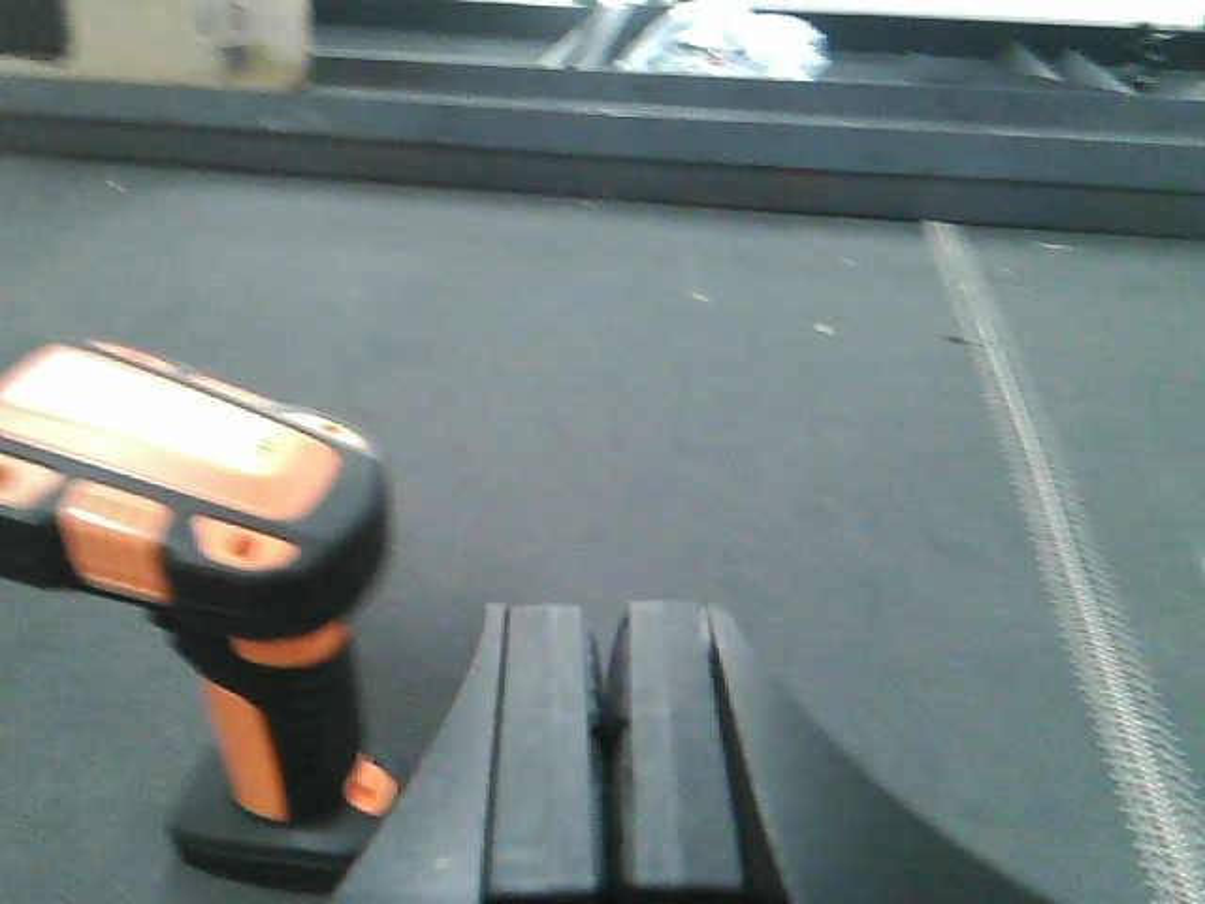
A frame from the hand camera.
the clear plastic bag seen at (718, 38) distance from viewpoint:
1450 mm
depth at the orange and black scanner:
232 mm
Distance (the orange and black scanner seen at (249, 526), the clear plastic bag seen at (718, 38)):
1392 mm
